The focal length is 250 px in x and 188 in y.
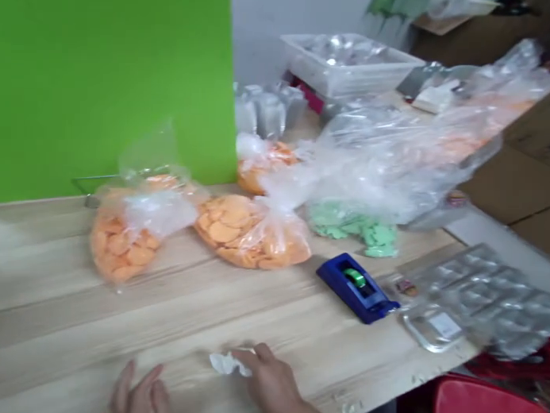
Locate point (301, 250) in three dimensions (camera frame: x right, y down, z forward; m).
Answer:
(0.054, 0.119, 0.496)

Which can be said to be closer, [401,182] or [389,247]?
[401,182]

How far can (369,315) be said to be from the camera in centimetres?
41.7

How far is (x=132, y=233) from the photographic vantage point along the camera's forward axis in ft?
1.419

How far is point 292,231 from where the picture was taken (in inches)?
19.01

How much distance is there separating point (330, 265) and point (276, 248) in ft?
0.349

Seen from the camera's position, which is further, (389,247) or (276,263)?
(389,247)

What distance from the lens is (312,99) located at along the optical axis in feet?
3.155

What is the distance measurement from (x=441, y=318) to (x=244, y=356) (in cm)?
34.2

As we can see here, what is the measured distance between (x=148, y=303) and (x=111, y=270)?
0.105 m

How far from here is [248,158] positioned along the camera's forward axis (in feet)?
2.029

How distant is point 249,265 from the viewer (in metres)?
0.473

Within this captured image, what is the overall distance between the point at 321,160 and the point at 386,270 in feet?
1.097

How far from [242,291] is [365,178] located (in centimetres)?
35.6

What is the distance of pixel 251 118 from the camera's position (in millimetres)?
643

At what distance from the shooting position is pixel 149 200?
0.446 m

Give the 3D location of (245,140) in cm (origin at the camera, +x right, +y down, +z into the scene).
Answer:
(-7.3, -21.4, 63.7)

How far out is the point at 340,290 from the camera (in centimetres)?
44.1

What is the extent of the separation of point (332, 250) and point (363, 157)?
0.264 m

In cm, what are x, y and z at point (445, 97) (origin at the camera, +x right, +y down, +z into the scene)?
(66.0, -55.7, 101.9)
